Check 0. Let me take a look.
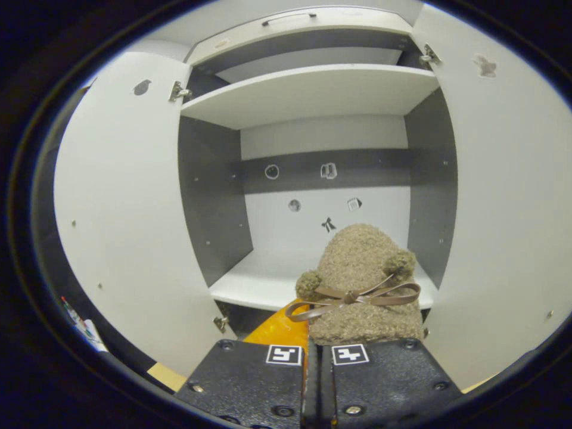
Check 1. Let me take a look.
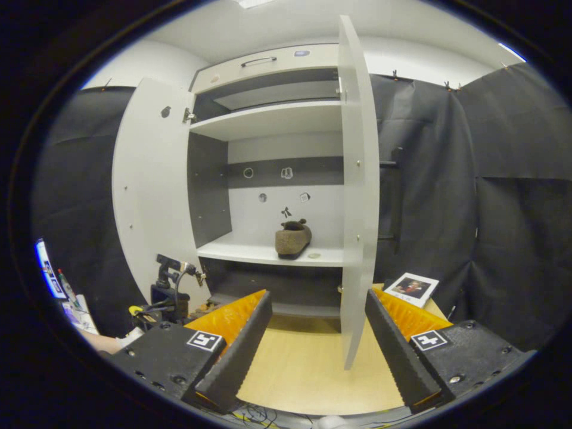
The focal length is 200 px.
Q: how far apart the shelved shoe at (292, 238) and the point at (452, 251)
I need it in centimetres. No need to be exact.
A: 99 cm
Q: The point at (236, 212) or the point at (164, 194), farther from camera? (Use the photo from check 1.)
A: the point at (236, 212)
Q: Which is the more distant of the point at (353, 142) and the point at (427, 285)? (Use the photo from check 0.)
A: the point at (353, 142)
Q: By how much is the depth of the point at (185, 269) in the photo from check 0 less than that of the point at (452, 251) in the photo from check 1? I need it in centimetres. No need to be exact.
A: 45 cm
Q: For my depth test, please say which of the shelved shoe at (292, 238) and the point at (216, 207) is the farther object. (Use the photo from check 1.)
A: the point at (216, 207)
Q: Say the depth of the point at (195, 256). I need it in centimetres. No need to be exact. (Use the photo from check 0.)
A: 36 cm
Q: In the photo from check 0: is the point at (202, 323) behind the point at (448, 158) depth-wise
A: yes
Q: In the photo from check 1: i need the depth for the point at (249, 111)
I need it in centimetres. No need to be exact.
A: 44 cm
